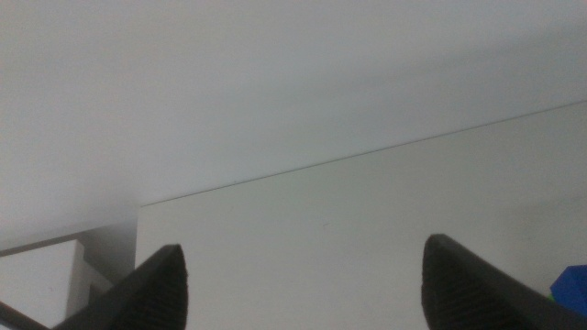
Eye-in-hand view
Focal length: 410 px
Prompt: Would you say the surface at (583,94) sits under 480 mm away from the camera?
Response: nope

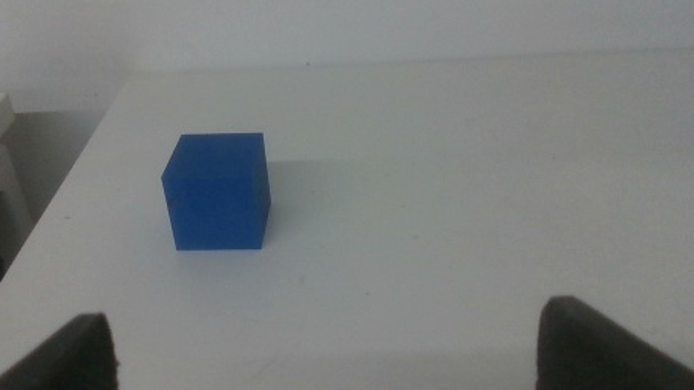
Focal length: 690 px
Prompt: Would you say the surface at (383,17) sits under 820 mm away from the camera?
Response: yep

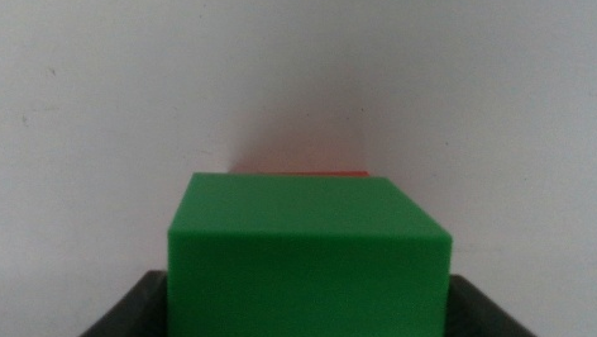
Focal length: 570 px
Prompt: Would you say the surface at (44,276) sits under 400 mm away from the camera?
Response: yep

